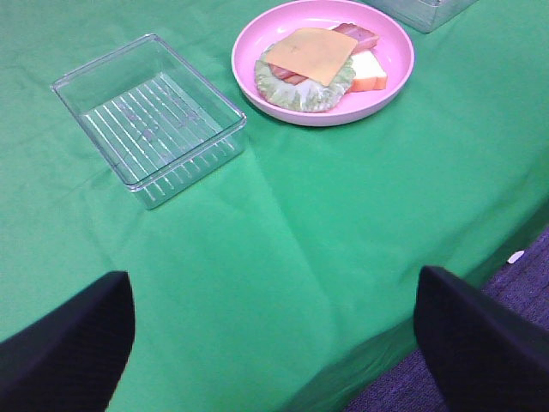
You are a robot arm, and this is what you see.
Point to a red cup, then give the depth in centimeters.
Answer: not in this picture
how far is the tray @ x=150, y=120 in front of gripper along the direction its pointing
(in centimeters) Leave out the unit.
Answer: 38.3
